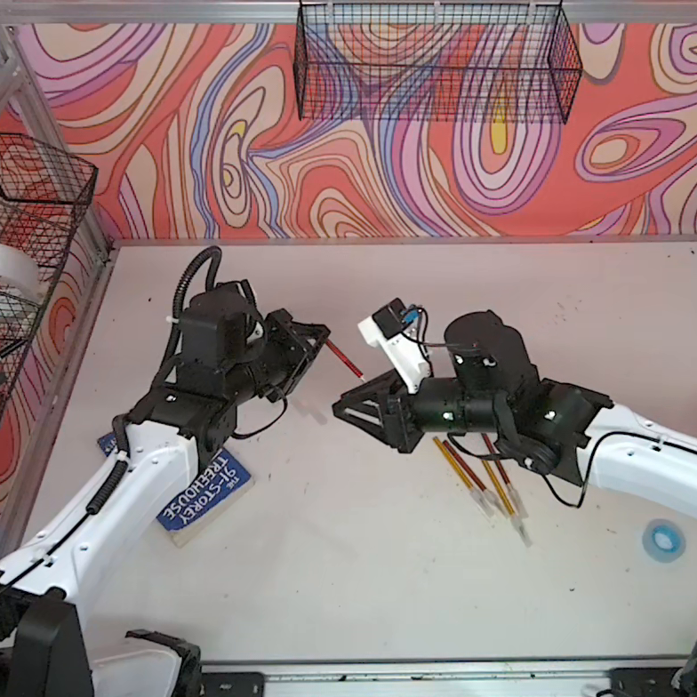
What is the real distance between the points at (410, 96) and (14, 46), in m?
0.587
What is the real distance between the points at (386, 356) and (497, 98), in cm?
57.3
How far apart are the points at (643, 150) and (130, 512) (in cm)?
99.7
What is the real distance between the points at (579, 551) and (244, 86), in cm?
84.3
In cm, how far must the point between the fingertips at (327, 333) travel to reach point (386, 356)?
17.7
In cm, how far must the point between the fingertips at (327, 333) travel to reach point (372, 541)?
29.8
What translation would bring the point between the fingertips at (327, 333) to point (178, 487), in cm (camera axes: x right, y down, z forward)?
-10.8, 12.2, -25.7
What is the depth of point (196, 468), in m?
0.587
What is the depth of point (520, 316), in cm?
112.2
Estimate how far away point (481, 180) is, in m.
1.175
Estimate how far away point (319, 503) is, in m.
0.908
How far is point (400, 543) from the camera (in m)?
0.876
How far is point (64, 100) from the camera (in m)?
1.029
